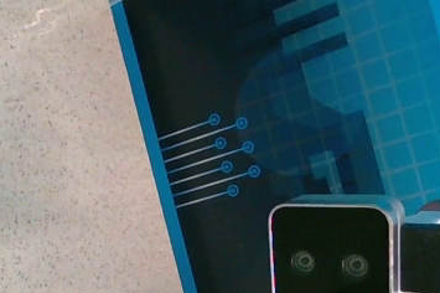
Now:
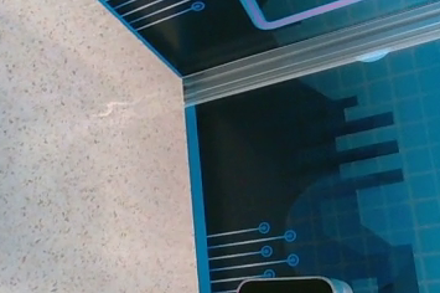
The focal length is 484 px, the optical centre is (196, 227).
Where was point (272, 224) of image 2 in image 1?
[221, 114]
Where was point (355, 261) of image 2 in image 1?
[309, 137]
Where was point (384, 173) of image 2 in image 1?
[328, 40]
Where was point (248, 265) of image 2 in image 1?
[204, 160]
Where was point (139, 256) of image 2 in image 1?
[86, 164]
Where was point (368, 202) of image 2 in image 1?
[315, 74]
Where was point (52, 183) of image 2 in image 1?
out of view
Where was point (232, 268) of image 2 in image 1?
[189, 167]
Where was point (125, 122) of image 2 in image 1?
[43, 23]
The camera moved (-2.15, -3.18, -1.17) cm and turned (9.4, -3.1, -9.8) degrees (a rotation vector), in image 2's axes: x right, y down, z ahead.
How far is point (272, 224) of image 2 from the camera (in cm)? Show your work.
Same point in image 1: (221, 114)
Lens distortion: small
With the camera's turn undone = (221, 114) rotated by (-9.4, 3.1, 9.8) degrees = (258, 203)
Shift in y = 203 - 224 = -21 px
Pixels from centre = 203 - 227 = -24 px
Depth = (focal length × move down - pixels from centre × move ahead) / shift = (484 × (-3.18) - (-24) × (-1.17)) / (-21) = (-1539.12 - 28.08) / (-21) = -1567.2 / (-21) = 74.6 cm
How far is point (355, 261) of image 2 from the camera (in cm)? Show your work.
Same point in image 1: (309, 137)
Lens distortion: small
With the camera's turn undone = (309, 137) rotated by (-9.4, 3.1, 9.8) degrees = (342, 239)
Shift in y = 239 - 261 = -22 px
Pixels from centre = 239 - 227 = 12 px
Depth = (focal length × move down - pixels from centre × move ahead) / shift = (484 × (-3.18) - 12 × (-1.17)) / (-22) = (-1539.12 - (-14.04)) / (-22) = -1525.08 / (-22) = 69.3 cm
